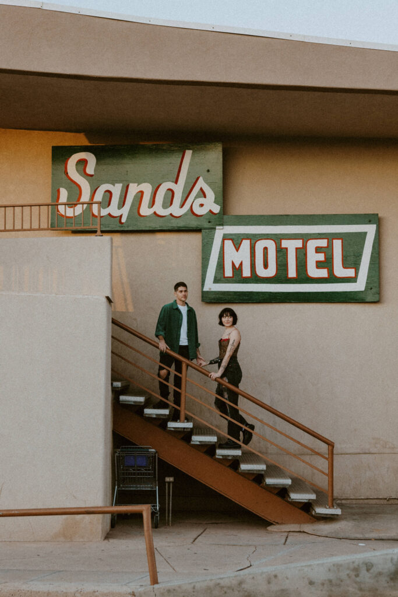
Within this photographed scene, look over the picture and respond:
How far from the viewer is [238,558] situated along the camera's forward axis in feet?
22.1

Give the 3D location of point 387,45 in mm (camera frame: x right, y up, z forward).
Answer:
(2753, 3703, 8992)

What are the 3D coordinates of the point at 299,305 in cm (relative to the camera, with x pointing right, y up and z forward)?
(173, -12, 1055)

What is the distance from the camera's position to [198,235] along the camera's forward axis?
422 inches

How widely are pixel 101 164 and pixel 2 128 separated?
74.4 inches

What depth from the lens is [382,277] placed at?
34.6 feet

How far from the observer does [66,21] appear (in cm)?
882

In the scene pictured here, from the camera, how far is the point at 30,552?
6809 millimetres

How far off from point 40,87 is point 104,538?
253 inches

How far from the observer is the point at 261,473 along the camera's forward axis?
8695 mm

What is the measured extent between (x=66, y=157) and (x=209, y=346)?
4.11 meters

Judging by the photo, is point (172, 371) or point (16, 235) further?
point (16, 235)

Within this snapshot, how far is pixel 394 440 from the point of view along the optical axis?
1026 cm

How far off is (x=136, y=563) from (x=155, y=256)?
556 cm

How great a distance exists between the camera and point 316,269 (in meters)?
10.5

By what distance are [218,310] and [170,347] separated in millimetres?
1780

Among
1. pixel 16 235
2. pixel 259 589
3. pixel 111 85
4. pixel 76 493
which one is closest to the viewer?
pixel 259 589

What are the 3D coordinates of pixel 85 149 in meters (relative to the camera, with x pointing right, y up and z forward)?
(-1.97, 2.58, 10.66)

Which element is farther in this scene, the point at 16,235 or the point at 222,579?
the point at 16,235

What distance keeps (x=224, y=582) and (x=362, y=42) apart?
298 inches

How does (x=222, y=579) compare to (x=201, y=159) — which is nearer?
(x=222, y=579)

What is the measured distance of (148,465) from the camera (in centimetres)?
859

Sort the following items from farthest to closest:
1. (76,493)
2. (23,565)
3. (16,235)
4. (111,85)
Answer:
1. (16,235)
2. (111,85)
3. (76,493)
4. (23,565)
